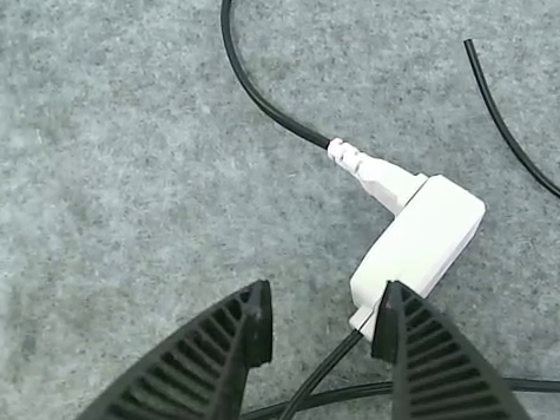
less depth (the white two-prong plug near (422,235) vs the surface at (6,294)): white two-prong plug near (422,235)
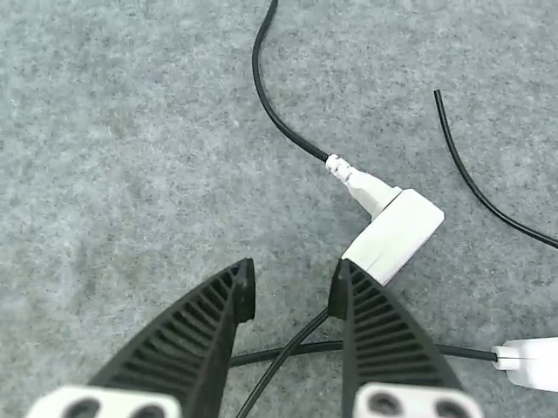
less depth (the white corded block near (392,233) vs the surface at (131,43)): white corded block near (392,233)
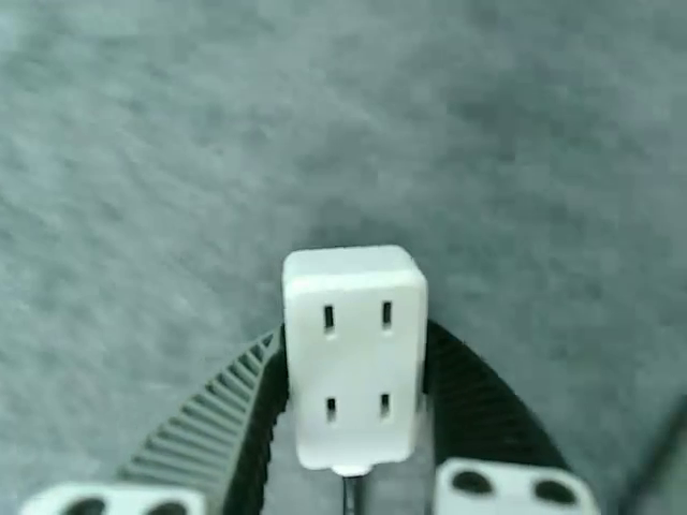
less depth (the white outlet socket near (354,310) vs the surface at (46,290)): white outlet socket near (354,310)
